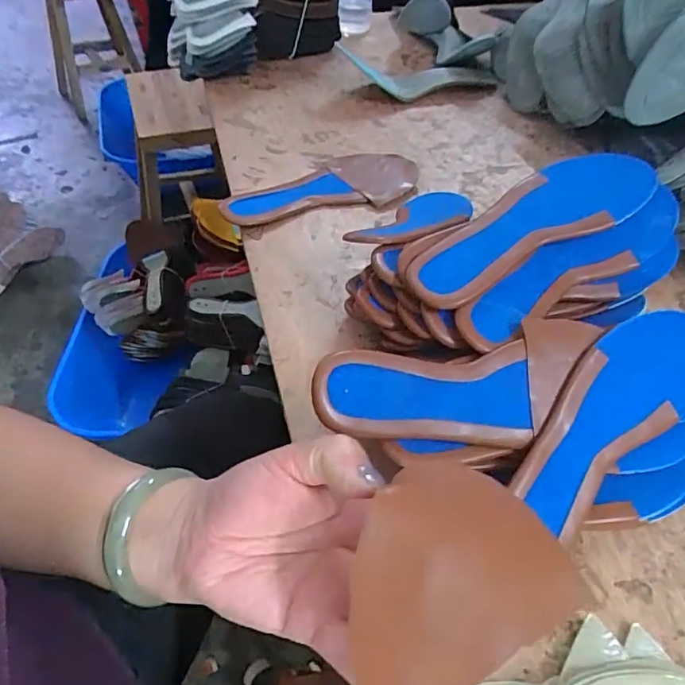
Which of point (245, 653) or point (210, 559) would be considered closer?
point (210, 559)

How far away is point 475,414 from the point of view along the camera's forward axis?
344 millimetres

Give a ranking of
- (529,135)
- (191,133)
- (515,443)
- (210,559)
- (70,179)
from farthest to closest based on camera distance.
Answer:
(70,179), (191,133), (529,135), (515,443), (210,559)

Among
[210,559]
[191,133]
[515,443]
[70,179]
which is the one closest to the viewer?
[210,559]

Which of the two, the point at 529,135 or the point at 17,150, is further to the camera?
the point at 17,150

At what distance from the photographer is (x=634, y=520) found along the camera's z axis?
0.354m

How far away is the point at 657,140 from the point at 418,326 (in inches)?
18.53

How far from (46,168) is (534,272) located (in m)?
2.044

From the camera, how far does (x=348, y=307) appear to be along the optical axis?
0.465 m

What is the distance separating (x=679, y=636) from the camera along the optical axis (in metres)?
0.319

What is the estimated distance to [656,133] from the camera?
0.638 m

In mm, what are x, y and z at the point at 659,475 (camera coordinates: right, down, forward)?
(214, 90, 359)

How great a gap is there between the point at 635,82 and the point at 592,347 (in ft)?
1.042

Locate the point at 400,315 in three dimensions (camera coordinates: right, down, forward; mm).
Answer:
(43, -20, 396)

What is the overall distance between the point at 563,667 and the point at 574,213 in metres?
0.308

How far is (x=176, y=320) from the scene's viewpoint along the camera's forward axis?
1212mm

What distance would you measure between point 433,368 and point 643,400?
0.149m

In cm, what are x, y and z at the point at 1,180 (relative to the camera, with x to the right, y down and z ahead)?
(-123.2, -58.4, 192.7)

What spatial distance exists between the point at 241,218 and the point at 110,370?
858 millimetres

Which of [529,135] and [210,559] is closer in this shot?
[210,559]

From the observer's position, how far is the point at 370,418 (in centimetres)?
32.1

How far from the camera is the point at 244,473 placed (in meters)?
0.260

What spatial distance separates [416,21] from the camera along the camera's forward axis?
0.813 m
